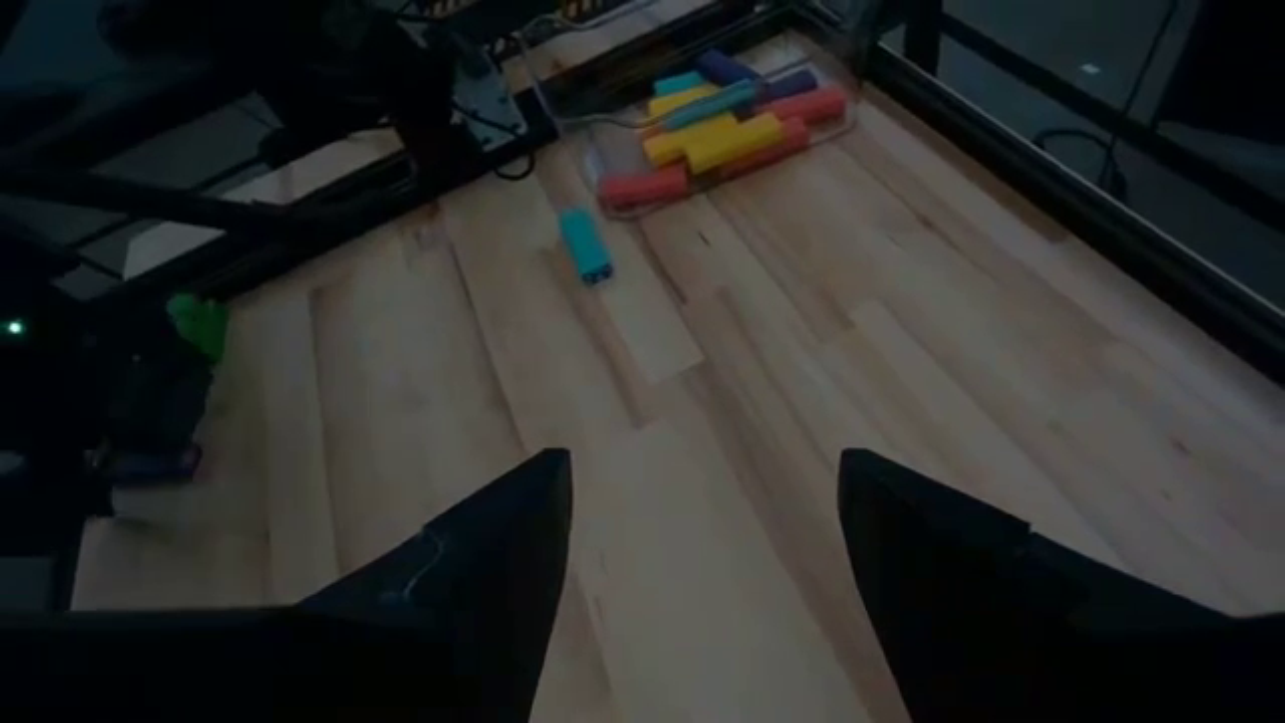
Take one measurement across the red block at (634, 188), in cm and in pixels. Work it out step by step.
Actual span ≈ 7.4 cm
Edge pixels: (598, 195), (687, 180)
Apparent span = sqrt((687 - 598)^2 + (195 - 180)^2) = 90 px
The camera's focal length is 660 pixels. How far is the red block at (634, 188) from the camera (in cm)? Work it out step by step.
Depth = focal length * actual span / apparent span = 660 * 7.4 / 90 = 54.3 cm
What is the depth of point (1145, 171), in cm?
148.5
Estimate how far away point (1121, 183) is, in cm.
148.1
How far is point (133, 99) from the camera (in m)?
0.782
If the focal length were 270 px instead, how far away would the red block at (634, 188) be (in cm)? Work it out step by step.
Depth = focal length * actual span / apparent span = 270 * 7.4 / 90 = 22.2 cm
